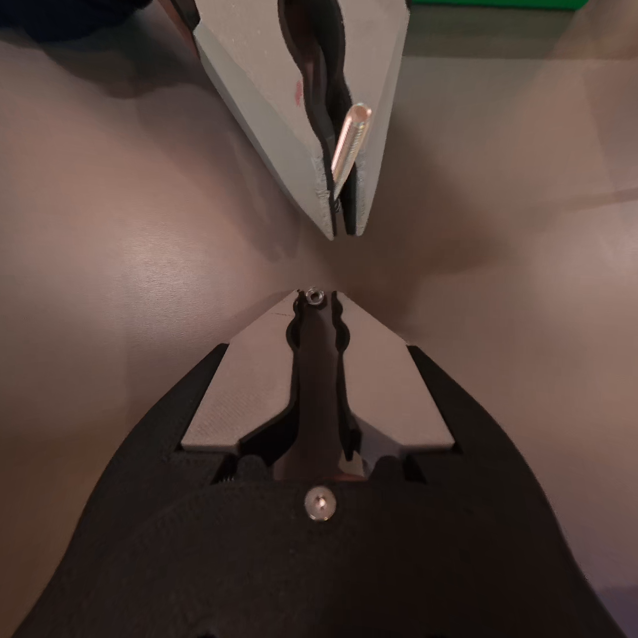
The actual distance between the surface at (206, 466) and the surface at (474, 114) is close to 260 millimeters.
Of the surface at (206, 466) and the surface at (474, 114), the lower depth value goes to the surface at (206, 466).
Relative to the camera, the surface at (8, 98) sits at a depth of 164 millimeters.
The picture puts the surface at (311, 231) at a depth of 164 millimeters.
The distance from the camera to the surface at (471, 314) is 161 millimeters.
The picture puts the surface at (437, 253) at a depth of 168 millimeters.
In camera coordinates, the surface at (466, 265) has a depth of 168 millimeters.
